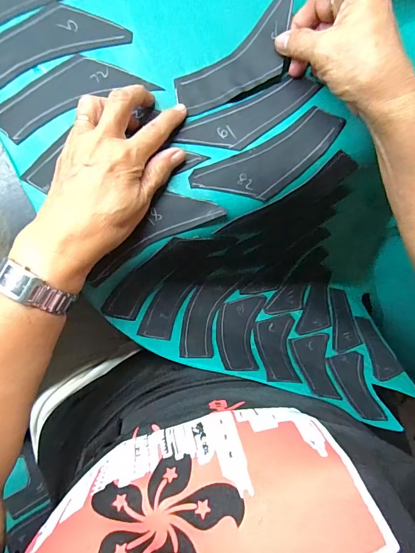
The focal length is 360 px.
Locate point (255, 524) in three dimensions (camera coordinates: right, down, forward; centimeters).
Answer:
(2.4, 12.7, 18.8)

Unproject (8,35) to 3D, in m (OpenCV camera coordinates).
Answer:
(-0.169, -0.204, 0.302)

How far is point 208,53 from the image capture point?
32.5 centimetres

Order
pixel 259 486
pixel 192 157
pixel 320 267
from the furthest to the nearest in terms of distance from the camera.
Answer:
pixel 320 267
pixel 192 157
pixel 259 486

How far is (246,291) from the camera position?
0.439m

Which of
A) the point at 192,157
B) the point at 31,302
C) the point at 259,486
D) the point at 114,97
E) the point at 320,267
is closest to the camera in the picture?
the point at 259,486

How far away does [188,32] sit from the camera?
1.059 ft

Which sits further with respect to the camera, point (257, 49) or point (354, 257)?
point (354, 257)

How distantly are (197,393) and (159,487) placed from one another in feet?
0.321

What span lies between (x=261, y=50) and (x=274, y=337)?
0.289 metres

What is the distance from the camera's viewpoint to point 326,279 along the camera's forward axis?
1.776 feet

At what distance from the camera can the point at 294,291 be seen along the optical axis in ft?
1.599

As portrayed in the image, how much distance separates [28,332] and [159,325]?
0.431 ft

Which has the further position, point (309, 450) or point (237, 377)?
point (237, 377)

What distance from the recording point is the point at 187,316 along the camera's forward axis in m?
0.382

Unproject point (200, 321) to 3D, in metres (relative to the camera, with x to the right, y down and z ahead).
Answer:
(-0.008, 0.049, 0.391)

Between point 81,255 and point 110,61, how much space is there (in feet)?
0.597

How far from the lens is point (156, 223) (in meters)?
0.312

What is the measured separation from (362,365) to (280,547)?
29.9cm

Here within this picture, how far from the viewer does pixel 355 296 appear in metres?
0.586

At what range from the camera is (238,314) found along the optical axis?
419 millimetres

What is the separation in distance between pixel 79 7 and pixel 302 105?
213mm
